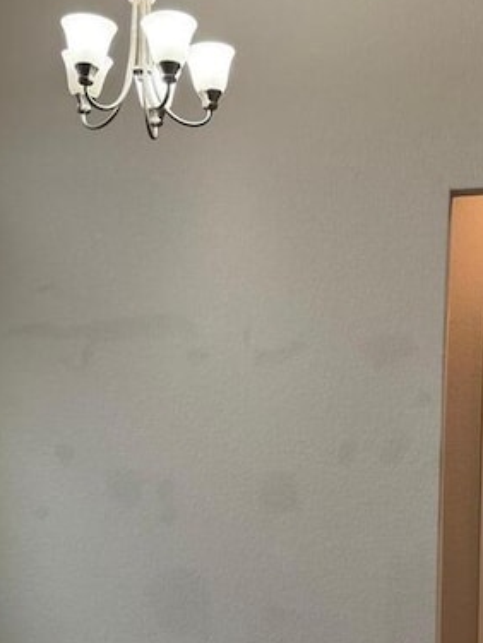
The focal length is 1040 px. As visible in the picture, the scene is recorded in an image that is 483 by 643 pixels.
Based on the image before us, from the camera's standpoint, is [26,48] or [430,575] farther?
[26,48]

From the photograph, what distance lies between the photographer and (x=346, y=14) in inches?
169

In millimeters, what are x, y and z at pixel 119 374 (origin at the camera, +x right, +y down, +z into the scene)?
(-515, 226, 4382)

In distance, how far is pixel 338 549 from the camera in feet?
13.2

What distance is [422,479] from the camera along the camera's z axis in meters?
3.98

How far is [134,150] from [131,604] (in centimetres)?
189

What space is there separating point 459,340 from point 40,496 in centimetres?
223

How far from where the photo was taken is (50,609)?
4352mm

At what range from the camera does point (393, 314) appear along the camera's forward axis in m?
4.09

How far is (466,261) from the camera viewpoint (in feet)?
17.3

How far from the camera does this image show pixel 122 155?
14.7ft

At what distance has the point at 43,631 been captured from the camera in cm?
436

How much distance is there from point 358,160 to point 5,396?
1.79m

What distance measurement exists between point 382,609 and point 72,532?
4.47 feet

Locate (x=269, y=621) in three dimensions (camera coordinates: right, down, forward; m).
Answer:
(0.11, 1.21, 4.08)

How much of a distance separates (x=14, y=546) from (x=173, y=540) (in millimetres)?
746

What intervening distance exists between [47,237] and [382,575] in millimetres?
2007

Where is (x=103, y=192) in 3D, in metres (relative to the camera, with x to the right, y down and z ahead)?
(-0.58, -0.52, 4.48)

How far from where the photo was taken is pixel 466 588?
201 inches
